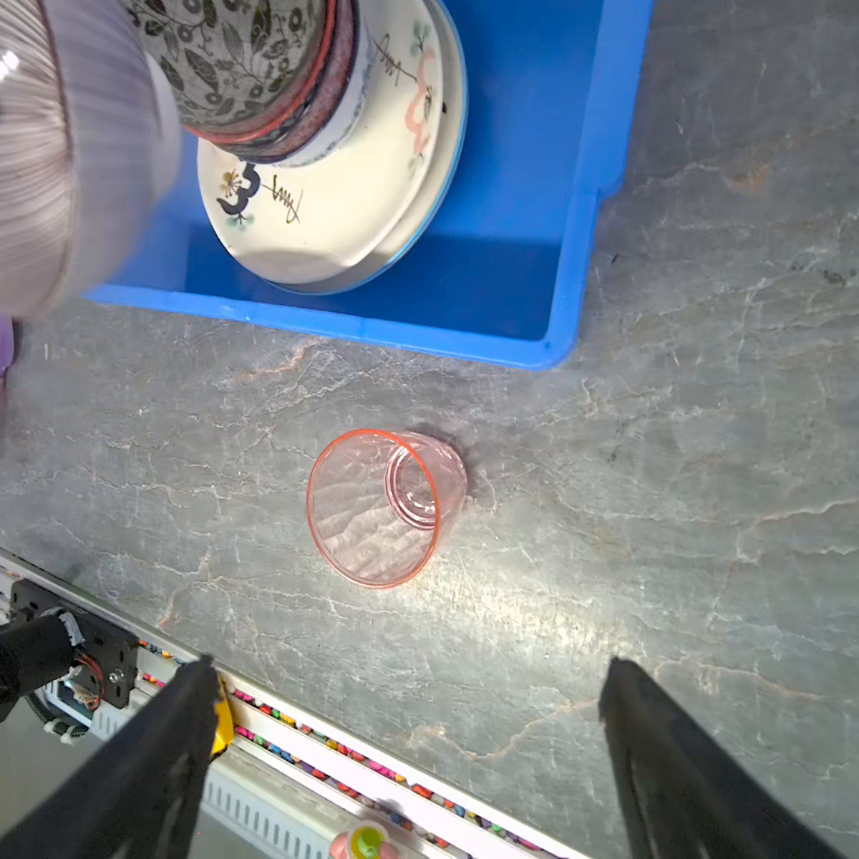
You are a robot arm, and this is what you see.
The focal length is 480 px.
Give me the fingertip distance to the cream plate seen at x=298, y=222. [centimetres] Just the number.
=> 31.8
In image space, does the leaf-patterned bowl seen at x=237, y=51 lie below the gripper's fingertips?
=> no
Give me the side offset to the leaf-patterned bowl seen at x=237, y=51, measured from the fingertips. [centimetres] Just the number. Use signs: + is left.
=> 7.6
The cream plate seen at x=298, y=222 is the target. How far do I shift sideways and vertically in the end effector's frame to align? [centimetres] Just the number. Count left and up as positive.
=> [7.5, 4.7]
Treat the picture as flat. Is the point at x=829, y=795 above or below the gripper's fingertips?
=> below
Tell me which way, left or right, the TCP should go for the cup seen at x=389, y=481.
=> left
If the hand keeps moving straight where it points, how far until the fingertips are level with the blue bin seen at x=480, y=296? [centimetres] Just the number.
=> 26.3
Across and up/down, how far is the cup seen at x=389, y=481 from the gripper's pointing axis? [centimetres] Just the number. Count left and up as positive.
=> [1.1, -11.7]
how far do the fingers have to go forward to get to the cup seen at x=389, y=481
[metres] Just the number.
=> 0.239
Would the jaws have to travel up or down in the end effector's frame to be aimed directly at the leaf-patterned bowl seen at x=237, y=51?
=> up
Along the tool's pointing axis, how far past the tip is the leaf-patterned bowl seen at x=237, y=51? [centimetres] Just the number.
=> 20.4
